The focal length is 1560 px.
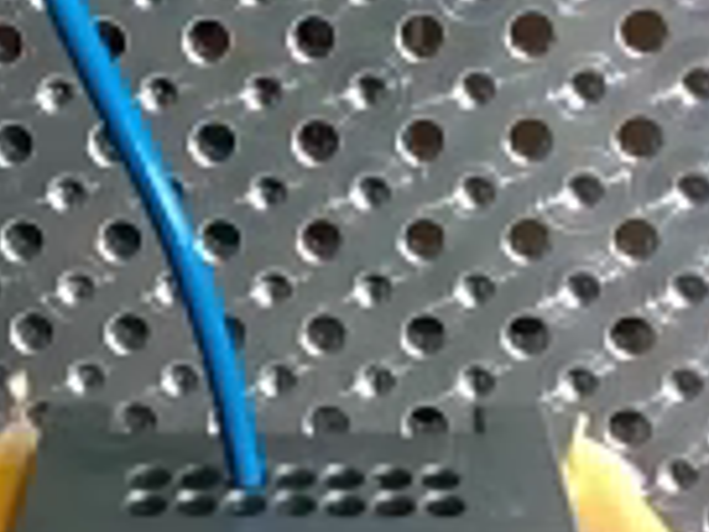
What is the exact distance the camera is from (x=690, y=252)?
0.991ft

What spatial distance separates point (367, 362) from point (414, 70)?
0.060 meters

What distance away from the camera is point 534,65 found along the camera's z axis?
291 millimetres

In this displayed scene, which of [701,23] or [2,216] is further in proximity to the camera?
[2,216]

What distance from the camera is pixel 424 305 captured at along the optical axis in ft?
1.016

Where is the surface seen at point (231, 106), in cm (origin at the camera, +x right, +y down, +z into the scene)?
(-2.3, -3.0, 29.8)

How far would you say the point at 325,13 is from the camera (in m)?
0.291

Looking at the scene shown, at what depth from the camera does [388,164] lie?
30.0 cm

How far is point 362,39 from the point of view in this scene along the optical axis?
29.1 cm

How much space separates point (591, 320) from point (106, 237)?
0.320 ft

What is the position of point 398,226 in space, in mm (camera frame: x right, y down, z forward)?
(9, -8, 304)

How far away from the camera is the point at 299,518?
11.5cm

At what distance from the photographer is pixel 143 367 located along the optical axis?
1.046 ft

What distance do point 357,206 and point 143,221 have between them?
4.3cm

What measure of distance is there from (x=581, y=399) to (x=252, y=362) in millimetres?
66
